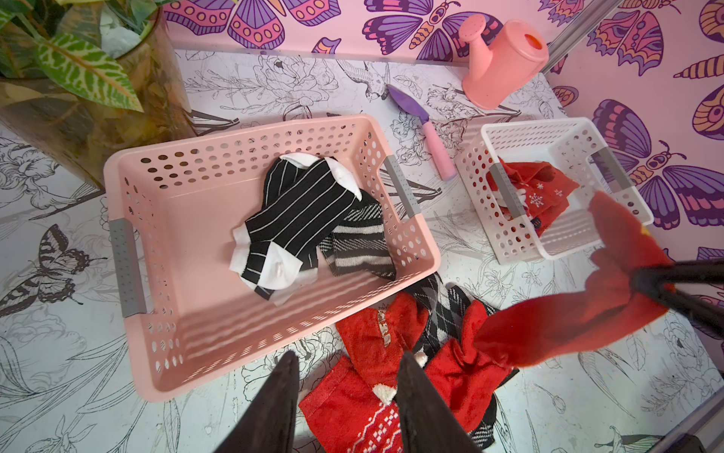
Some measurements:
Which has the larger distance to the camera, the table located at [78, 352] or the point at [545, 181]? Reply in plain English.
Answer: When the table located at [78, 352] and the point at [545, 181] are compared by camera distance, the farther is the point at [545, 181].
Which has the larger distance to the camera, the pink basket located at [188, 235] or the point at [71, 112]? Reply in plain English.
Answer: When the pink basket located at [188, 235] and the point at [71, 112] are compared by camera distance, the farther is the pink basket located at [188, 235].
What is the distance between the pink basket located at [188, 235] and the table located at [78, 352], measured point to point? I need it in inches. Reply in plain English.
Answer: The direct distance between the pink basket located at [188, 235] and the table located at [78, 352] works out to 5.4 inches.
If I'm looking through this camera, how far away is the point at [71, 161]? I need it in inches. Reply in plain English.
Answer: The camera sees the point at [71, 161] at a depth of 9.1 inches.
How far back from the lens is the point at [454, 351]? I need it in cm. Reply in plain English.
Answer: Measured from the camera, the point at [454, 351] is 31.2 centimeters away.
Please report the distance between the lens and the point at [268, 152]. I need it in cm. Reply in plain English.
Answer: From the lens, the point at [268, 152] is about 31.8 centimeters away.
